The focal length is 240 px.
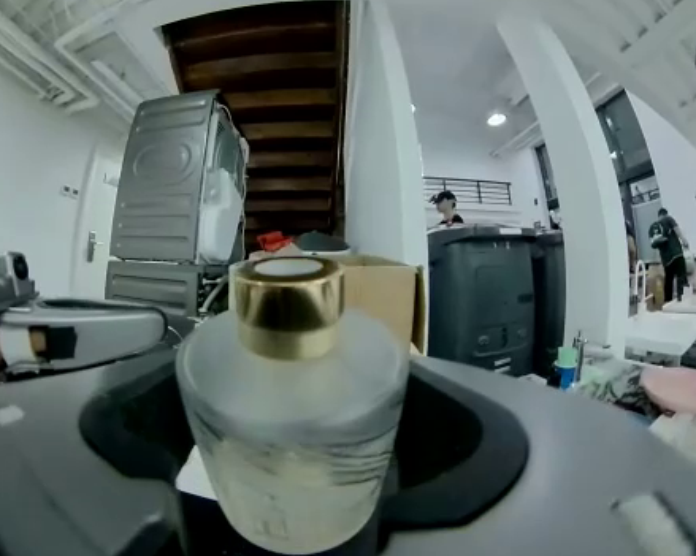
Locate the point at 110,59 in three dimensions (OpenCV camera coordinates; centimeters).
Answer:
(-171.2, -159.7, 75.9)

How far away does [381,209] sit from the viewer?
1.143m

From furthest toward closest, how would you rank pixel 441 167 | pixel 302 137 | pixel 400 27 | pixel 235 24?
pixel 441 167
pixel 400 27
pixel 302 137
pixel 235 24

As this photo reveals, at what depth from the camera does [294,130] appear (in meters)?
1.651

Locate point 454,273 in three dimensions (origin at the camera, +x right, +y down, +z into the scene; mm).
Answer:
(462, -13, 1038)

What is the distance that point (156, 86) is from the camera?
1.264 metres

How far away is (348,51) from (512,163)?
23.144ft

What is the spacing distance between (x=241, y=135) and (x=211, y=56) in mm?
775

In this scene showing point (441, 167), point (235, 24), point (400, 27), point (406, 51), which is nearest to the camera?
point (235, 24)

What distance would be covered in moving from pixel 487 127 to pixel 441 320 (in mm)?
6803

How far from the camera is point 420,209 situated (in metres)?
0.867

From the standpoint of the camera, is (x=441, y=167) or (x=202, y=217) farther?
(x=441, y=167)

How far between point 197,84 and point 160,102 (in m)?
0.753

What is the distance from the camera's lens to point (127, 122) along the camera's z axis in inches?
62.67

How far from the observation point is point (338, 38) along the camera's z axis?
1104mm

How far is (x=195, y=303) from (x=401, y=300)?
2.458 ft

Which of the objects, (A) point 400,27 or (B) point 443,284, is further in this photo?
(A) point 400,27

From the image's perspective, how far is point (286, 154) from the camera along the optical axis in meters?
1.868

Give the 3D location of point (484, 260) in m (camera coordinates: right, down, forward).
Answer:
(0.599, -0.062, 1.019)

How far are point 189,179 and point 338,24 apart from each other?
1367 millimetres

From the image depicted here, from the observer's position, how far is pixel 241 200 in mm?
1162

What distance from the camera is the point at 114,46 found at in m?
0.735

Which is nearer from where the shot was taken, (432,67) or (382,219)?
(382,219)
